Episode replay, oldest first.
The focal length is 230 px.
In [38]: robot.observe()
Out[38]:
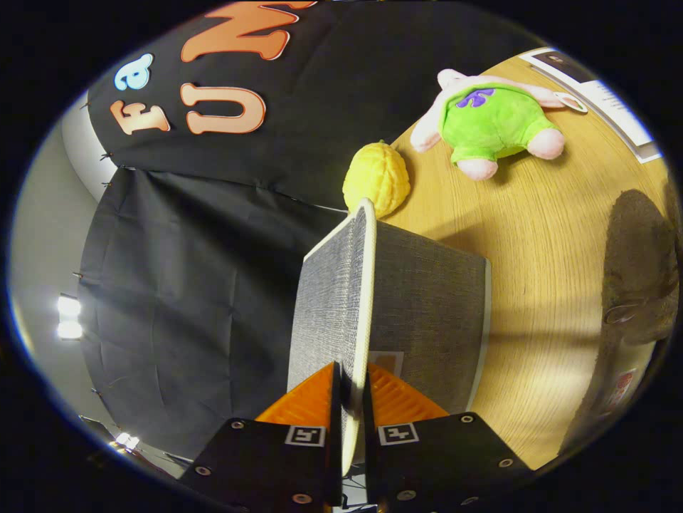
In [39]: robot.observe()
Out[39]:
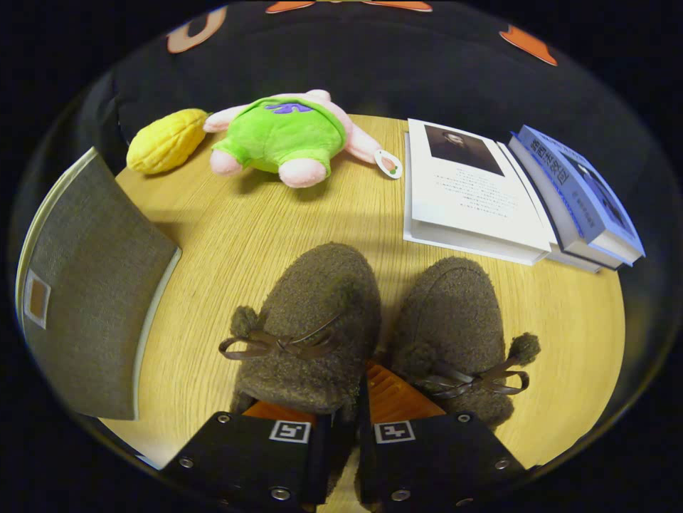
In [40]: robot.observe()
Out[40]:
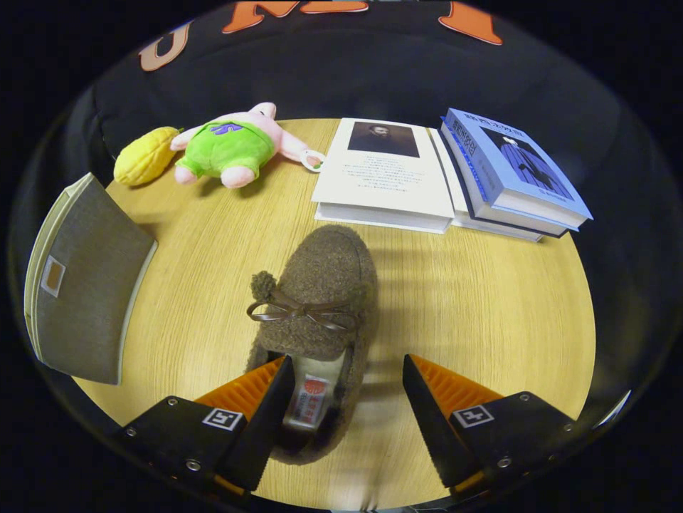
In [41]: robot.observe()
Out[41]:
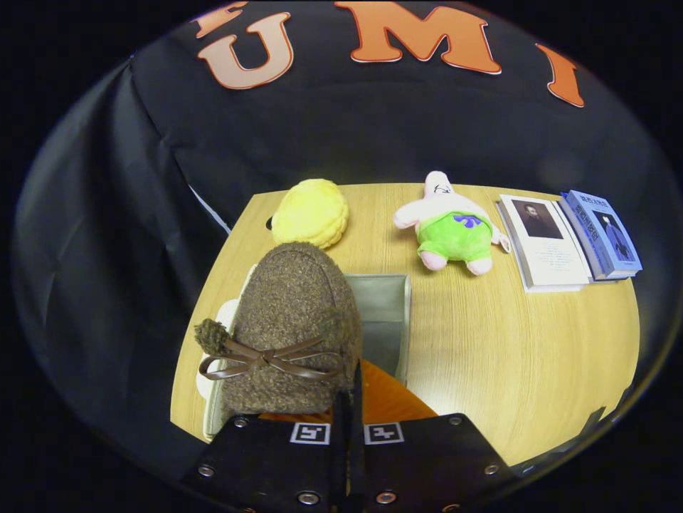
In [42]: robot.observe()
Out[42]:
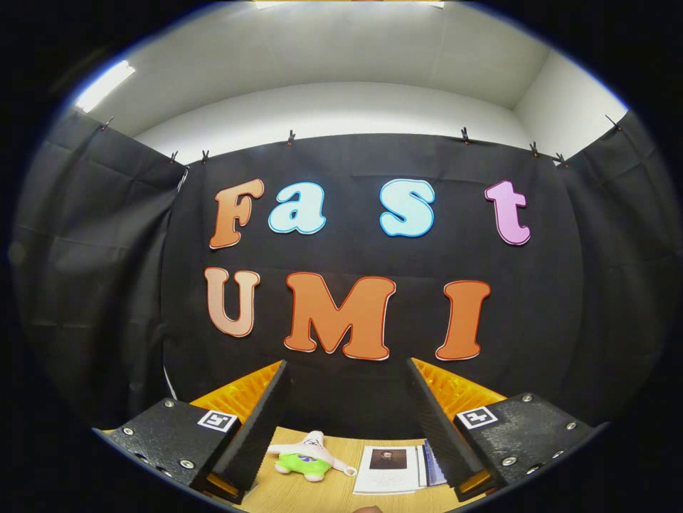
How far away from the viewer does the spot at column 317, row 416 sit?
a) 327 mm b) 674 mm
b) 674 mm

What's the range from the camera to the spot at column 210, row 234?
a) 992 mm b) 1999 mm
a) 992 mm

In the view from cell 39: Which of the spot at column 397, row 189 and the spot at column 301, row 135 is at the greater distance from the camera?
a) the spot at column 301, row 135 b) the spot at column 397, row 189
b) the spot at column 397, row 189

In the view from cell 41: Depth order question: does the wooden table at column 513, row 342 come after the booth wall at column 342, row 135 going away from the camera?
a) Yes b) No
b) No

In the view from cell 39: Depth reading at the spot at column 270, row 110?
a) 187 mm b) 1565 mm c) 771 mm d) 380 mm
a) 187 mm

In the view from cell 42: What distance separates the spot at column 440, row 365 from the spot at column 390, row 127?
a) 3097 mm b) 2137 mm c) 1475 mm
c) 1475 mm

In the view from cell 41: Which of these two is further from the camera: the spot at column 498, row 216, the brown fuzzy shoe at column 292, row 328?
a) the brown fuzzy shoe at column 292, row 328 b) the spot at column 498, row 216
b) the spot at column 498, row 216

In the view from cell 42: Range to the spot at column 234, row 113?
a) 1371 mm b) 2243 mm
a) 1371 mm

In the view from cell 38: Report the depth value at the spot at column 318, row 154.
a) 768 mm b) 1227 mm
a) 768 mm

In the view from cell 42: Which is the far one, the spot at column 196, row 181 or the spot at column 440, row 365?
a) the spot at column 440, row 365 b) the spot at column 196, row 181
b) the spot at column 196, row 181

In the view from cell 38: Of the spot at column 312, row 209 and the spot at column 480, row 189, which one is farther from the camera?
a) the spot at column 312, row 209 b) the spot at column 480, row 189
a) the spot at column 312, row 209

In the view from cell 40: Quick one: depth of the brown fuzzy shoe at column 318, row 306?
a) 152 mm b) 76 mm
a) 152 mm

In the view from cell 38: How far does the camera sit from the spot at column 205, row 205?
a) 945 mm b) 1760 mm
a) 945 mm

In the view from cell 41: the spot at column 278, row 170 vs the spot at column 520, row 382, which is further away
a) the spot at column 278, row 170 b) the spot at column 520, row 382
a) the spot at column 278, row 170

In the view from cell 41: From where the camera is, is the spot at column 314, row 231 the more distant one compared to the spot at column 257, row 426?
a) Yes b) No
a) Yes

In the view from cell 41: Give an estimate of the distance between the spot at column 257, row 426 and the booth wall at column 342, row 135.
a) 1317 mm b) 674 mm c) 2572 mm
b) 674 mm

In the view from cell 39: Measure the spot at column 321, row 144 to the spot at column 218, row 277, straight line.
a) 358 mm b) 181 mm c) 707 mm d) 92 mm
b) 181 mm

